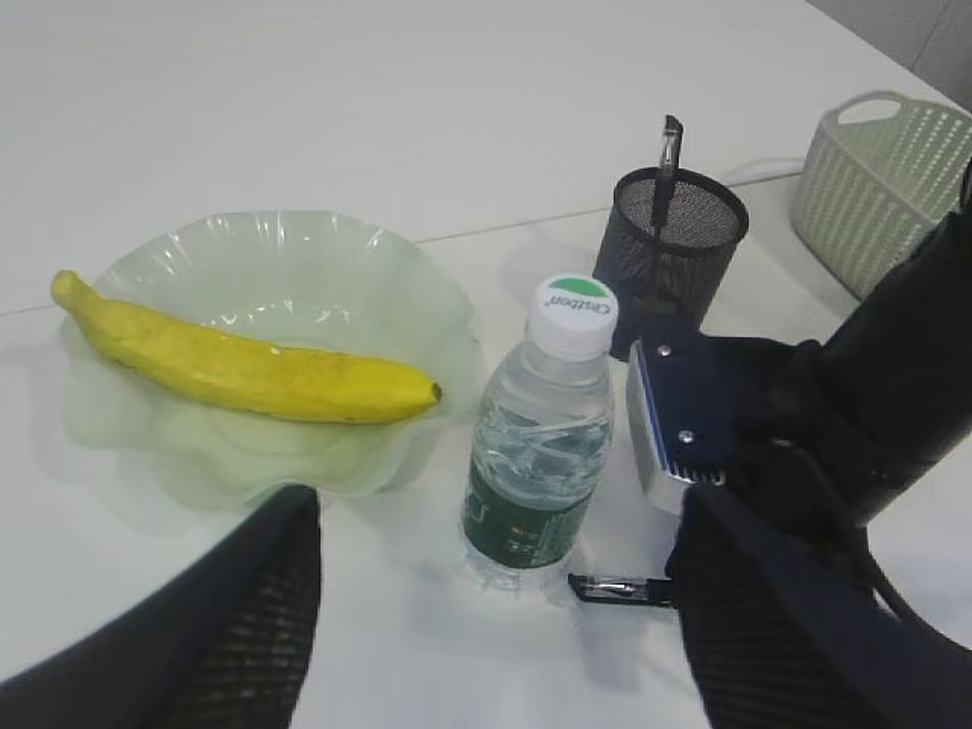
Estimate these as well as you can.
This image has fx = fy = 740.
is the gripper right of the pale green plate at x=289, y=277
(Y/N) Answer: Y
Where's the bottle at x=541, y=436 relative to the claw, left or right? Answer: Right.
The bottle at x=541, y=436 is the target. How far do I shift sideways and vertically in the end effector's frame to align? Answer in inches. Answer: The sideways and vertical offset from the gripper's axis to the bottle at x=541, y=436 is 0.7 in to the right and 2.7 in down.
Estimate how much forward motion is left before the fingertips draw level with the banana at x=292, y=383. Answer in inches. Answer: Around 10.8 in forward.
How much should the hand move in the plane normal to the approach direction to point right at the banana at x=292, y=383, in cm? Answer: The alignment correction needed for the banana at x=292, y=383 in the gripper's own frame is 11.2 cm to the left and 9.8 cm down.
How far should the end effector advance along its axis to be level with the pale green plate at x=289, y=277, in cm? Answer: Looks like 36.8 cm.
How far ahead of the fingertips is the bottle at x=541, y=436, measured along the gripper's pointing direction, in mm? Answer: The bottle at x=541, y=436: 162 mm.
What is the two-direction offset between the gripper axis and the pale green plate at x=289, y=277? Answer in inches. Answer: It's 5.3 in to the left and 2.5 in down.
